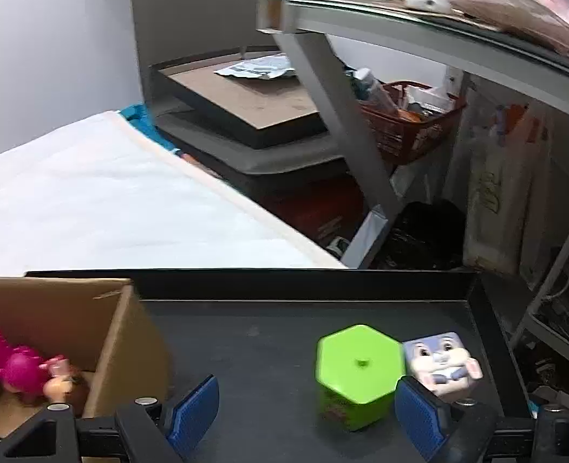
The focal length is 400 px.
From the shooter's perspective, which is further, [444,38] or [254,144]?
[254,144]

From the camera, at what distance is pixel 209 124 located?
2.324 feet

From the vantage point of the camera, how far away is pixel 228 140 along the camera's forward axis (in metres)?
0.635

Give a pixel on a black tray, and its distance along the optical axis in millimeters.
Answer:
(250, 350), 287 millimeters

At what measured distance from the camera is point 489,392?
24.8 cm

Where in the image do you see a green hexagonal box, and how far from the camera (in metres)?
[359, 377], 0.217 metres

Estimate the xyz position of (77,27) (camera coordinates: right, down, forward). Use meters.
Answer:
(-0.806, -0.818, 1.286)

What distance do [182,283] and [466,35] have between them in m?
0.284

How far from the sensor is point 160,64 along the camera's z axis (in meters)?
0.737

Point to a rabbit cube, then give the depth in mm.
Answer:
(443, 364), 230 mm

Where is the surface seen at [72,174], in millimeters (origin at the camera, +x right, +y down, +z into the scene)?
(-303, -89, 521)

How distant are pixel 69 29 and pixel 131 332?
156.6 centimetres

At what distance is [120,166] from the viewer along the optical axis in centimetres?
52.8

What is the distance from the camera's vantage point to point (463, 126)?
66.4cm

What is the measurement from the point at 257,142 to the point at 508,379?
1.524ft

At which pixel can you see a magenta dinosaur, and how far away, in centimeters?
(6, 364), 21.6 centimeters

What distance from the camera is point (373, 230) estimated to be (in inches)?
27.64

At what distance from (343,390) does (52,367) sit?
18.9 cm

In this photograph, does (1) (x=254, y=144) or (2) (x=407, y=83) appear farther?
(2) (x=407, y=83)

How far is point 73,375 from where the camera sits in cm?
22.5

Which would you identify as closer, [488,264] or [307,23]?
[307,23]
